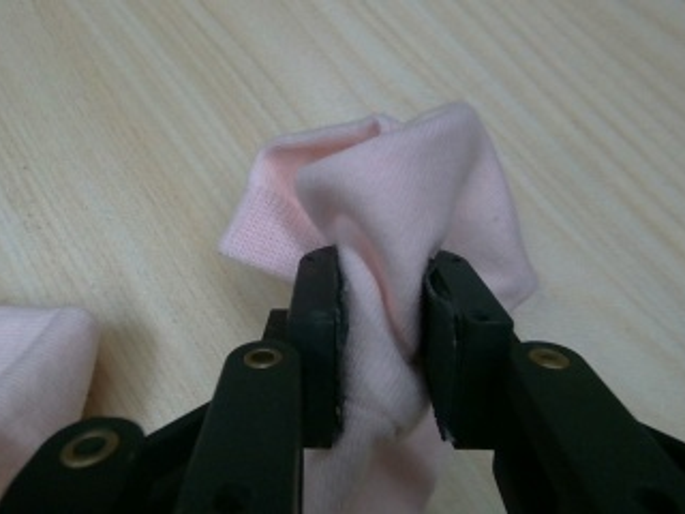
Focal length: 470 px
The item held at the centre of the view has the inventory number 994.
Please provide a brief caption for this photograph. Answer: Black gripper holding pink cloth
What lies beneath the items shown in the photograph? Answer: A light wood-grain surface
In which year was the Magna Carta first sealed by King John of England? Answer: King John first sealed the Magna Carta in 1215.
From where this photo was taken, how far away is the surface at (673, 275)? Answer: Approx. 0.134 m
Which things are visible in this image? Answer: A black two-jawed gripper, pale pink cloth and a light surface with a wood-grain pattern are visible.
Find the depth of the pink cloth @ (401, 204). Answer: Approx. 0.087 m
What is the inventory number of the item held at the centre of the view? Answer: 994
